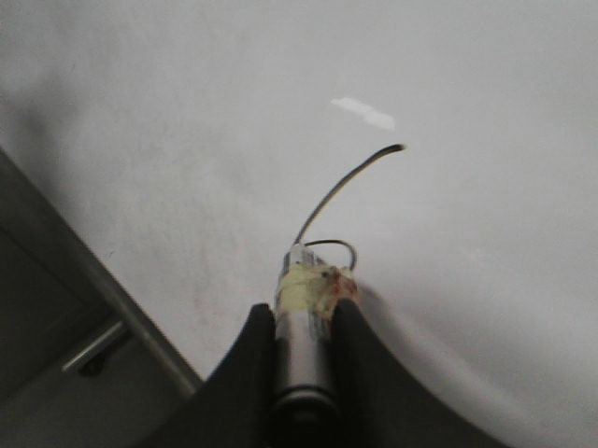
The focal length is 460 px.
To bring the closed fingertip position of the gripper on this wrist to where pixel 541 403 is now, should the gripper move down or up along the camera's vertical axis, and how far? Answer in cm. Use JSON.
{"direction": "down", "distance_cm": 3.2}

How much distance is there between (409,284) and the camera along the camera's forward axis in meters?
0.185

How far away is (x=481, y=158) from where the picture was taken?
0.164m

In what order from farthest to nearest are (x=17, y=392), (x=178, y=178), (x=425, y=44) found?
(x=17, y=392)
(x=178, y=178)
(x=425, y=44)

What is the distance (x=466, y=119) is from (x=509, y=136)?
1.7cm

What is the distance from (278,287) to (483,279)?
81mm

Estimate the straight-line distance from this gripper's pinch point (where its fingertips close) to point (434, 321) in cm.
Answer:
8.1

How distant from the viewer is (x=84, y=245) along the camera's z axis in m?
0.376

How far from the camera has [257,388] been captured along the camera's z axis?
77 mm

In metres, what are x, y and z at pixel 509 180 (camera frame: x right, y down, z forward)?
(0.071, -0.012, 0.159)

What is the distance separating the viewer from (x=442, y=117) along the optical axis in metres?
0.173

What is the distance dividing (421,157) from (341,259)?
59mm

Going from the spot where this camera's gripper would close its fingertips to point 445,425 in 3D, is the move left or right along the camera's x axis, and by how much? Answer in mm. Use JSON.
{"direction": "right", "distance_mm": 19}

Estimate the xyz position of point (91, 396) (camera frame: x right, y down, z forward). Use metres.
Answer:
(-0.591, 0.508, 1.289)

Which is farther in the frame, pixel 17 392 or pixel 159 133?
pixel 17 392

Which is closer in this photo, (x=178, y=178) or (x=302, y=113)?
(x=302, y=113)

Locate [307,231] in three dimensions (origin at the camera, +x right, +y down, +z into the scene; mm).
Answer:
(2, 8, 219)

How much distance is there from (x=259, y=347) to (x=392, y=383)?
27mm

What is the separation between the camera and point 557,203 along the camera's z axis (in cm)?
15.0

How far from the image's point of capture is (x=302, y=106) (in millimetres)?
218

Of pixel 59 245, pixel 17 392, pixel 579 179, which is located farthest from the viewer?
pixel 17 392

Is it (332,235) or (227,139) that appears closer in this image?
(332,235)

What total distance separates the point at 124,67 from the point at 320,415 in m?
0.302

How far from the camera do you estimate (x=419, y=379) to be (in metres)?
0.185

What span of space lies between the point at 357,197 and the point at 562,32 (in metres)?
0.094

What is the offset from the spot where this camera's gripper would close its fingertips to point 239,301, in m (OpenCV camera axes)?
(-0.036, 0.017, 0.136)

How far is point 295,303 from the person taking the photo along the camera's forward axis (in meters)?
0.112
